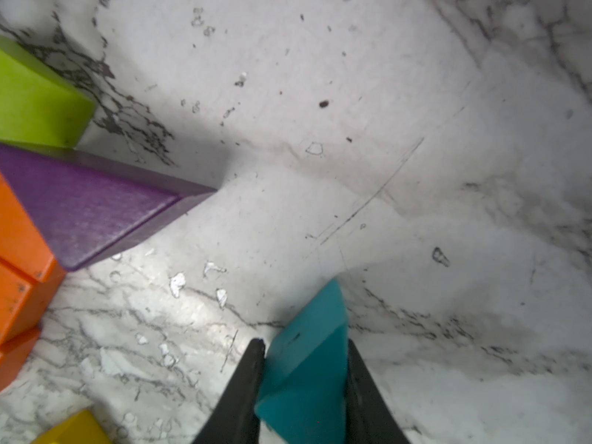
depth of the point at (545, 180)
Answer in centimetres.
9.2 cm
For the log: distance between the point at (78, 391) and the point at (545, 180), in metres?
0.206 m
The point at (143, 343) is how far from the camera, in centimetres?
10.7 cm
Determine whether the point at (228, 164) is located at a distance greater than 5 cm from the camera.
Yes
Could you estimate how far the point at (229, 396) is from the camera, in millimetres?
69 mm
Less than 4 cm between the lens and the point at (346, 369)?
No
